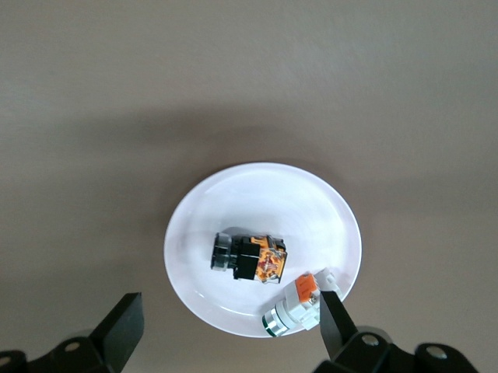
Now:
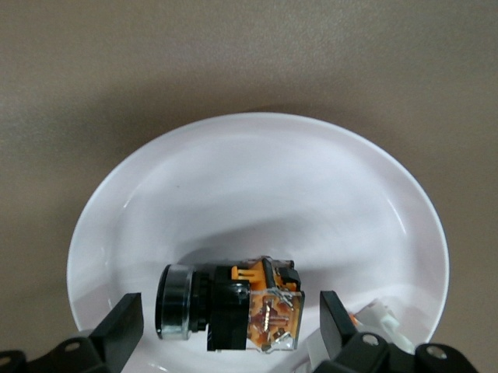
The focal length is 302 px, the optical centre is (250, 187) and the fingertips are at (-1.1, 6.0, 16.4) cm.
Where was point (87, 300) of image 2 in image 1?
[171, 243]
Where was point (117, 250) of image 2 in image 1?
[191, 222]
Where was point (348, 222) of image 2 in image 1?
[313, 221]
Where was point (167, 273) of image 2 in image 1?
[218, 236]
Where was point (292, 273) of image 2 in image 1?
[282, 244]
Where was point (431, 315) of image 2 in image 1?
[352, 276]
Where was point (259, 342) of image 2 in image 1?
[261, 277]
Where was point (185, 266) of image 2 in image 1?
[227, 234]
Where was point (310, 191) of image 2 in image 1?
[295, 202]
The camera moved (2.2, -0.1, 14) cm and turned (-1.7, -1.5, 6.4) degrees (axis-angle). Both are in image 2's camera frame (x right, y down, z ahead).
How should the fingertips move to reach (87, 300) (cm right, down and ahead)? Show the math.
Same point in image 1: (171, 243)
Lens distortion: small
With the camera's turn undone = (171, 243) rotated by (1.7, 1.5, -6.4) degrees = (186, 241)
Parallax in x = 186 - 87 = 99 px
Pixels from centre = 186 - 250 = -64 px
Depth = (focal length * move right - pixels from centre * move ahead) / parallax = (302 * 2.2 - (-64) * 14) / 99 = (664.4 - (-896)) / 99 = 1560.4 / 99 = 15.8 cm
Right of the camera = (x - centre x) * depth / focal length = (87 - 250) * 15.8 / 302 = -8.5 cm
Down from the camera = (y - centre y) * depth / focal length = (300 - 187) * 15.8 / 302 = 5.9 cm
From the fingertips = (right, down, depth) - fingertips = (-8.5, 5.9, 15.8) - (-1.1, 6.0, 16.4) = (-7.4, -0.1, -0.6) cm
Between the fingers? no
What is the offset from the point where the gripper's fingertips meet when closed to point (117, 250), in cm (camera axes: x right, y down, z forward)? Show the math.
Same point in image 1: (191, 222)
Lens distortion: small
With the camera's turn undone = (191, 222) rotated by (1.7, 1.5, -6.4) degrees = (203, 219)
Parallax in x = 203 - 117 = 86 px
Pixels from centre = 203 - 250 = -47 px
Depth = (focal length * move right - pixels from centre * move ahead) / parallax = (302 * 2.2 - (-47) * 14) / 86 = (664.4 - (-658)) / 86 = 1322.4 / 86 = 15.4 cm
Right of the camera = (x - centre x) * depth / focal length = (117 - 250) * 15.4 / 302 = -6.8 cm
Down from the camera = (y - centre y) * depth / focal length = (250 - 187) * 15.4 / 302 = 3.2 cm
From the fingertips = (right, down, depth) - fingertips = (-6.8, 3.2, 15.4) - (-1.1, 6.0, 16.4) = (-5.7, -2.8, -1.0) cm
Between the fingers? no
